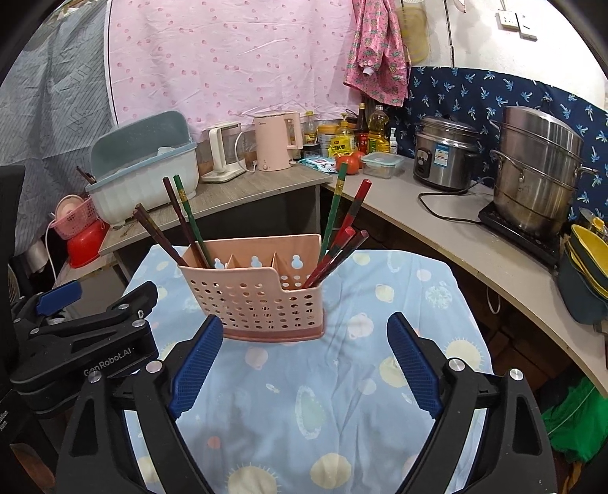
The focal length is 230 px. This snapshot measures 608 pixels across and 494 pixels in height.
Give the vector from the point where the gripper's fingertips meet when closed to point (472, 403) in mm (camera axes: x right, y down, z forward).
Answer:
(48, 7, -84)

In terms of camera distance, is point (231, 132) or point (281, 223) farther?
point (281, 223)

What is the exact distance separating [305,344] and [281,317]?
62 mm

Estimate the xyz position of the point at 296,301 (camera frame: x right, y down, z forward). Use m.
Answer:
(-0.012, 0.058, 0.298)

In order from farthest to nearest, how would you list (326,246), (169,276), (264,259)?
1. (169,276)
2. (264,259)
3. (326,246)

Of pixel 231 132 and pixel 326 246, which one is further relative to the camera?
pixel 231 132

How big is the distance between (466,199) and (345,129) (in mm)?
590

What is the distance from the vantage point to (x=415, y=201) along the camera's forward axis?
671 mm

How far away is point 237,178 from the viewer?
0.856 meters

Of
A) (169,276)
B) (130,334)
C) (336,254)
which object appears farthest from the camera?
(169,276)

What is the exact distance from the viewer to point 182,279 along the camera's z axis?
46.2 centimetres

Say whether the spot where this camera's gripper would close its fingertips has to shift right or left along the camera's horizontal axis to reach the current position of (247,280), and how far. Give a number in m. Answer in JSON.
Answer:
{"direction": "left", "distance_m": 0.071}

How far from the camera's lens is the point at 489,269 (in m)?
0.399

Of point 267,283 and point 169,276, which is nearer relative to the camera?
point 267,283

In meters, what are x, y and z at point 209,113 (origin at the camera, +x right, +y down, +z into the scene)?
(-0.393, -0.584, 0.781)

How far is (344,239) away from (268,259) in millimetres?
173

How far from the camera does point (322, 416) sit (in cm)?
24.5

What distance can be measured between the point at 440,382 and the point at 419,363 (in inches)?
0.53

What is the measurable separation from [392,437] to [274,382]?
0.571ft

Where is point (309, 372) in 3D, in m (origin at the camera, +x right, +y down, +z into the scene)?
(0.005, 0.162, 0.299)

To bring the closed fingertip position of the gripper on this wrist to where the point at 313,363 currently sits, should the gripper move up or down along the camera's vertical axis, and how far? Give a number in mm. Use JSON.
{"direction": "down", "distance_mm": 116}

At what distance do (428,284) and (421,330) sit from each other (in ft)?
0.328

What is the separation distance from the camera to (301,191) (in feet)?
3.130

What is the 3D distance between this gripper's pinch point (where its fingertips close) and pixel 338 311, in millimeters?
266

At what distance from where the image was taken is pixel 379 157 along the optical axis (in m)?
0.866

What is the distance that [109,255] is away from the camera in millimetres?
613

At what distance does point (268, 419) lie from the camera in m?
0.246
